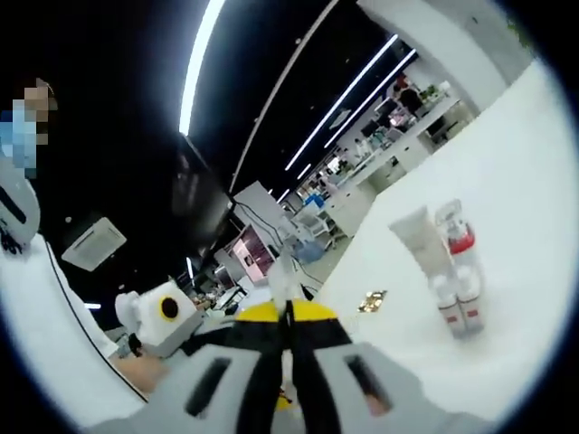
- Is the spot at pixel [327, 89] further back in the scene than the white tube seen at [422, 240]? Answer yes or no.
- yes
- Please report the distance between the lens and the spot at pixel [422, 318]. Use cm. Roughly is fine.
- approx. 22 centimetres
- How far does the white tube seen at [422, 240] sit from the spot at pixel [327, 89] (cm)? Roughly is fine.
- approx. 434 centimetres
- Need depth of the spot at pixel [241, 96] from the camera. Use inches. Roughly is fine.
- approx. 87 inches
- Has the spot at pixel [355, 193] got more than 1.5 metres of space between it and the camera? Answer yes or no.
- yes
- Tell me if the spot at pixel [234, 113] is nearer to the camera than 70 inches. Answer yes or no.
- no
